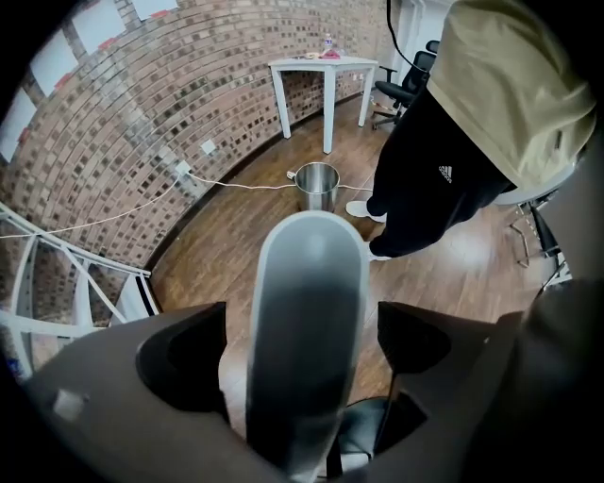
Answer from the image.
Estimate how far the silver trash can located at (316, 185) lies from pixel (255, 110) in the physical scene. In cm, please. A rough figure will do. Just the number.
85
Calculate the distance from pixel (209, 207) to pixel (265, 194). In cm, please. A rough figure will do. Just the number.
51
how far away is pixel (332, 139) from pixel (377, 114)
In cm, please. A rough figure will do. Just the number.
95
